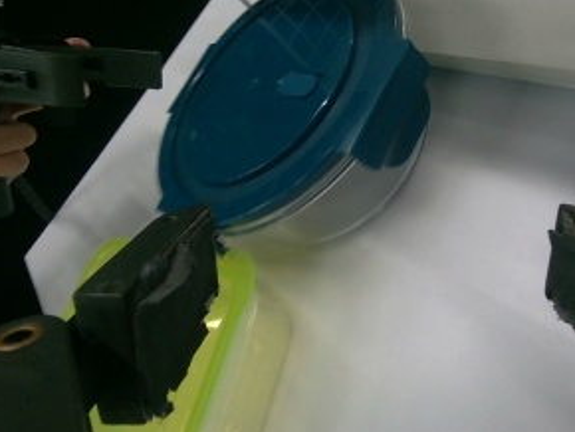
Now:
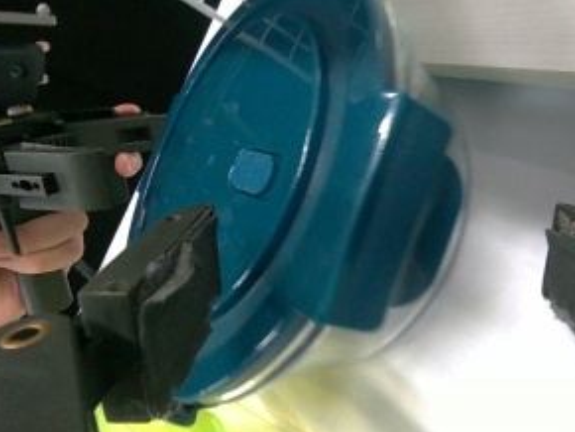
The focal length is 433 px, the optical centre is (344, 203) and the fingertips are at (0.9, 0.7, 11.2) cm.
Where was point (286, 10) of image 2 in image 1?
out of view
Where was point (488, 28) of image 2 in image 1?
[450, 32]
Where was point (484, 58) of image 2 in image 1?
[446, 49]
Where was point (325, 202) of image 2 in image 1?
[354, 96]
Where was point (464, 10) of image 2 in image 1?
[433, 19]
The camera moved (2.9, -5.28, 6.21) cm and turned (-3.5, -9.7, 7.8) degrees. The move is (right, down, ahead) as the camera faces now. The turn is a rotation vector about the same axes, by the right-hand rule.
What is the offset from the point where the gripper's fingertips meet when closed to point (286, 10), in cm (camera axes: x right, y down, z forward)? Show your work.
Match in image 1: out of view, so can't triangulate
Depth ≈ 14.0 cm
Right of the camera = (x - centre x) · depth / focal length = (286 - 344) · 14.0 / 433 = -1.9 cm
Down from the camera = (y - centre y) · depth / focal length = (10 - 203) · 14.0 / 433 = -6.2 cm
From the fingertips = (right, down, depth) - fingertips = (-1.9, -6.2, 14.0) - (0.9, 0.7, 11.2) = (-2.8, -6.9, 2.8) cm
Between the fingers? no
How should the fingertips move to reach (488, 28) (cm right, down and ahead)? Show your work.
Match in image 1: (450, 32)
Lens distortion: small
Without the rotation = (450, 32) rotated by (3.5, 9.7, -7.8) degrees = (507, -29)
Parallax in y = -29 - 28 = -57 px
Pixels from centre = -29 - 203 = -232 px
Depth = (focal length · move down - pixels from centre · move ahead) / parallax = (433 · (-5.28) - (-232) · 6.21) / (-57) = (-2286.24 - (-1440.72)) / (-57) = -845.52 / (-57) = 14.8 cm
Right of the camera = (x - centre x) · depth / focal length = (488 - 344) · 14.8 / 433 = 4.9 cm
Down from the camera = (y - centre y) · depth / focal length = (28 - 203) · 14.8 / 433 = -6.0 cm
From the fingertips = (right, down, depth) - fingertips = (4.9, -6.0, 14.8) - (0.9, 0.7, 11.2) = (4.0, -6.7, 3.6) cm
Between the fingers? no
